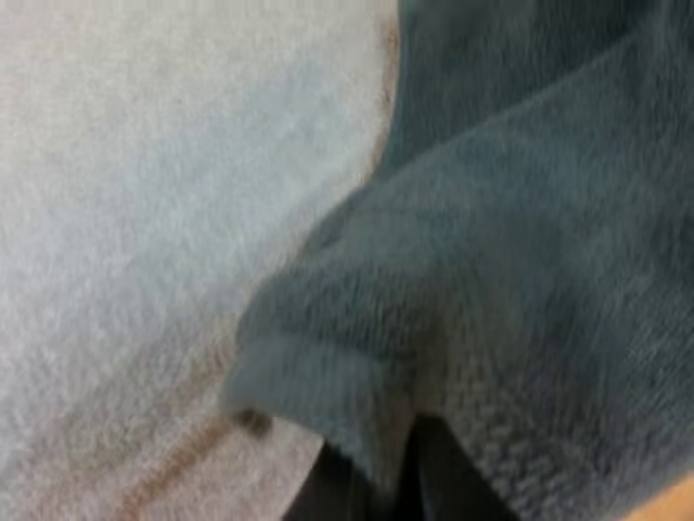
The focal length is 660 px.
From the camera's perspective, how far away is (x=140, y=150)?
0.39 metres

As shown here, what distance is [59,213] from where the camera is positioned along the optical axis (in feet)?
1.25

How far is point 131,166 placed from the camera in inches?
15.30

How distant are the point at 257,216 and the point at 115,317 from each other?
3.91 inches

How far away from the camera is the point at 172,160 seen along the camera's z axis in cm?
39.1

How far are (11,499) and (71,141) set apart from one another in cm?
20.2

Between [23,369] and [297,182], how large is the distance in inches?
7.37

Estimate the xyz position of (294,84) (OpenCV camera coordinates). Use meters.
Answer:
(-0.040, -0.115, 0.404)

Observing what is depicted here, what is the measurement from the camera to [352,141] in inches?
15.86

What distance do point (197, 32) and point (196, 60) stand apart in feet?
0.06

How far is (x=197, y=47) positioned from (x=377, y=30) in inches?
4.35

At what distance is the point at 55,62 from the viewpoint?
391mm

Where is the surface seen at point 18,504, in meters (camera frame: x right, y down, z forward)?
(-0.186, 0.126, 0.361)

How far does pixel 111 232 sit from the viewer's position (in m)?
0.38

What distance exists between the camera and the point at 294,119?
1.317 feet

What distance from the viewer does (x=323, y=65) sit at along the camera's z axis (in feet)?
1.34

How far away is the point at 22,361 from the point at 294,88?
0.729 feet

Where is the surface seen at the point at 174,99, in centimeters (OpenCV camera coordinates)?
(-11.1, -10.3, 39.5)
